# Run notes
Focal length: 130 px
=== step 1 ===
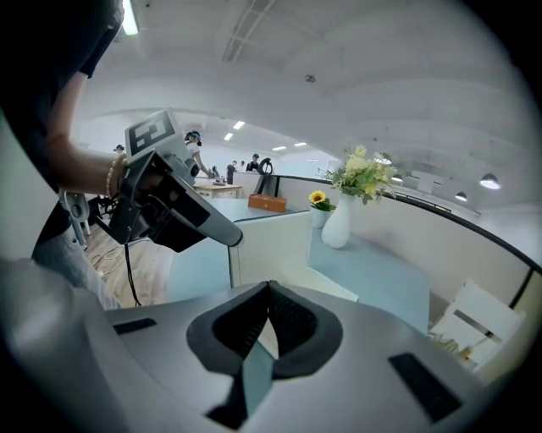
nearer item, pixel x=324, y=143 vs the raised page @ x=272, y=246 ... the raised page @ x=272, y=246
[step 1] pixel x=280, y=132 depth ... 2.6 meters
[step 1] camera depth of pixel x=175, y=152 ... 0.1 meters
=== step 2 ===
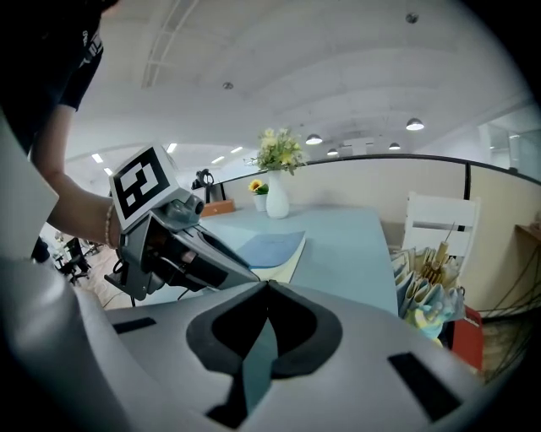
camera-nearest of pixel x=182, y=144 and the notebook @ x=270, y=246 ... the notebook @ x=270, y=246
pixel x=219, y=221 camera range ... 0.6 meters
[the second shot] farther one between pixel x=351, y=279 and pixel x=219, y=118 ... pixel x=219, y=118
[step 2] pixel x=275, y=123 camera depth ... 3.6 meters
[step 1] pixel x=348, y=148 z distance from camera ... 0.4 meters
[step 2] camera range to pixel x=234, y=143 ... 2.9 meters
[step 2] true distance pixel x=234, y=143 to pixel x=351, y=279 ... 3.5 meters
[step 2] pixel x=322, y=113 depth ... 3.3 meters
